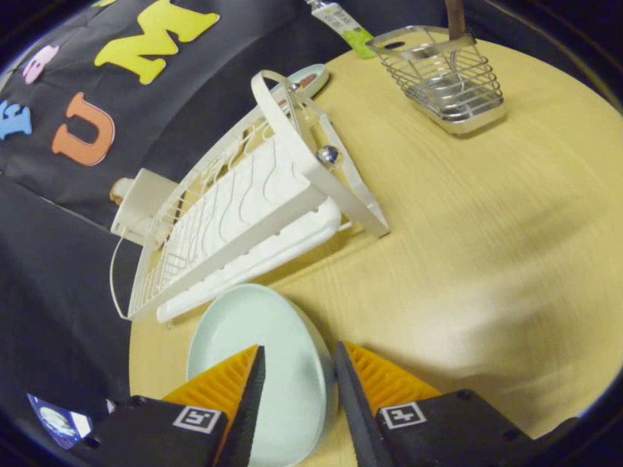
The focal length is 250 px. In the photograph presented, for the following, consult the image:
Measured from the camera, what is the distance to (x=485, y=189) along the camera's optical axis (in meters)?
0.144

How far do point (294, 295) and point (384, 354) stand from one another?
106mm

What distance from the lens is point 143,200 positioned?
51.4 cm

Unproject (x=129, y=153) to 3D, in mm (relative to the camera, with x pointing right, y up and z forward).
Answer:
(-659, 357, 674)

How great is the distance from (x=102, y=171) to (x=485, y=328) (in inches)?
44.91

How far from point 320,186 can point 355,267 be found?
0.088 m

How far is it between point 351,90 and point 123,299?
116.7 cm

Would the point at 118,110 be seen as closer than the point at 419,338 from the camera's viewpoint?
No

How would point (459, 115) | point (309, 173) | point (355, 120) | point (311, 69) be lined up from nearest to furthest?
point (309, 173), point (459, 115), point (355, 120), point (311, 69)

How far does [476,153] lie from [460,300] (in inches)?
5.34

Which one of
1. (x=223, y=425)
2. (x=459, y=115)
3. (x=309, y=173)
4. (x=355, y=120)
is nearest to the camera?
(x=223, y=425)

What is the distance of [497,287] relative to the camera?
11.1 centimetres

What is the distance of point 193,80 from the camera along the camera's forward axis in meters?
0.543

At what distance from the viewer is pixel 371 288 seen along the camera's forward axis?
0.564 ft

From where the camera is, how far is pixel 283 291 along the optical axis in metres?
0.231

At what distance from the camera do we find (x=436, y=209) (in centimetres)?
16.7

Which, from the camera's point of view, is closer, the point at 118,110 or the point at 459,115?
the point at 459,115

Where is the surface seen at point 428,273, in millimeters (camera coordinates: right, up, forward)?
(78, -29, 148)

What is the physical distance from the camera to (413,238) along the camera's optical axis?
168 mm

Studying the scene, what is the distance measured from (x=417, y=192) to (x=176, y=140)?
828 millimetres

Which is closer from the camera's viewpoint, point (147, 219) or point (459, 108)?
point (459, 108)

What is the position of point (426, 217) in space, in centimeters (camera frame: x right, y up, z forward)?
(8.6, 1.5, 16.9)

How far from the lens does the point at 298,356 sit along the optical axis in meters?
0.166
